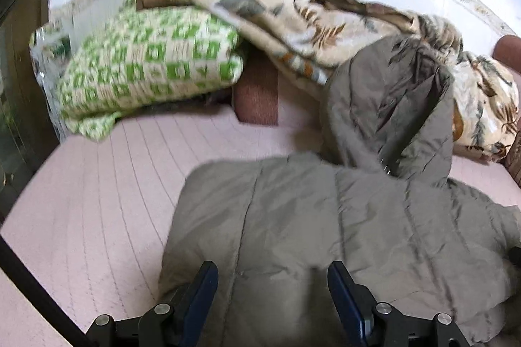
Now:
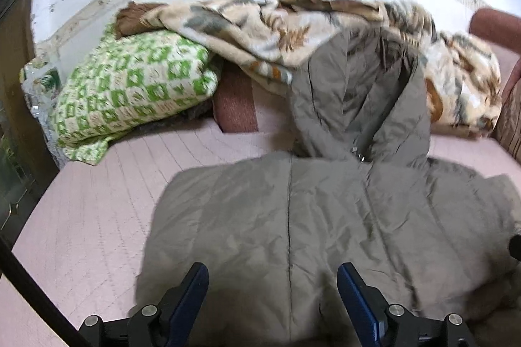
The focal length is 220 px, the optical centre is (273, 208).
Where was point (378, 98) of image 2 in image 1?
[405, 111]
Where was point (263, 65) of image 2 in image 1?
[295, 58]
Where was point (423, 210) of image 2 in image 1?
[450, 236]
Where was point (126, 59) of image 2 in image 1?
[147, 32]
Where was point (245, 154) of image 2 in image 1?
[267, 151]
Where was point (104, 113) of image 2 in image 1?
[115, 86]
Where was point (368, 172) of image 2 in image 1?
[405, 190]
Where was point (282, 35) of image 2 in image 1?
[318, 31]
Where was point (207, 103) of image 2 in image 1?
[226, 90]
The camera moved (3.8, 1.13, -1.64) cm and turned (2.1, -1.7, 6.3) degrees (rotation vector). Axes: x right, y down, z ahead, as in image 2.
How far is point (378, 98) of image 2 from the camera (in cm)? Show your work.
Same point in image 1: (405, 111)
Lens distortion: too large to triangulate
Depth by eye ≈ 33.3 cm
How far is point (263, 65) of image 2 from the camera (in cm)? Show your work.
Same point in image 1: (295, 58)
Lens distortion: too large to triangulate
Depth by eye ≈ 33.6 cm
